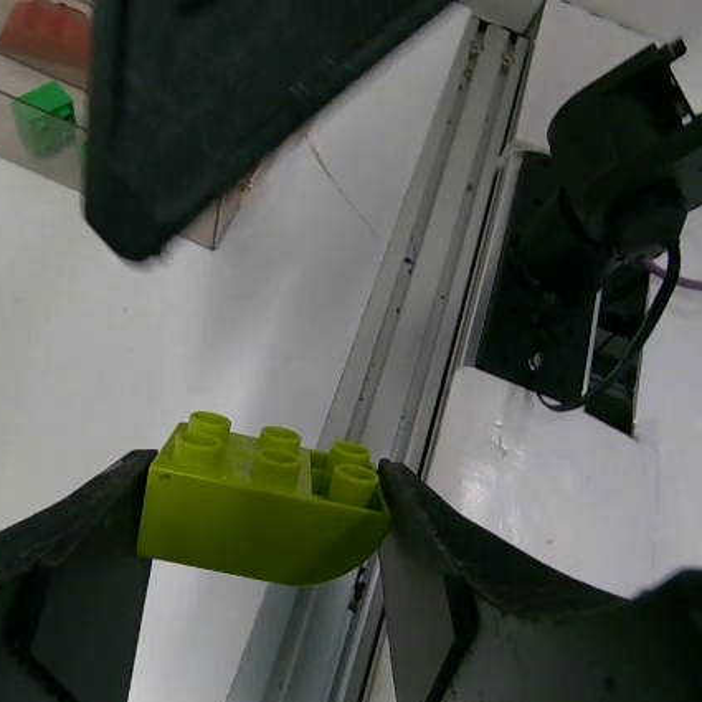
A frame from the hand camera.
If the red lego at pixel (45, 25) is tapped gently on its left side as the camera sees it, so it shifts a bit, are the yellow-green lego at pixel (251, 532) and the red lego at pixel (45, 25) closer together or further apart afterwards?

closer together

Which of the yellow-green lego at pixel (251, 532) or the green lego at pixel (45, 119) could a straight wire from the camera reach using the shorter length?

the yellow-green lego

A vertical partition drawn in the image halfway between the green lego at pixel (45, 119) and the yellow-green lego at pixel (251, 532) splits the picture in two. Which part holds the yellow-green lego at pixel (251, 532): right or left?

right

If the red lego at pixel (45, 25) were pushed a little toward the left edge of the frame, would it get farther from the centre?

yes

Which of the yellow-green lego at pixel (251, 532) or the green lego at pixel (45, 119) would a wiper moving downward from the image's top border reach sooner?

the green lego

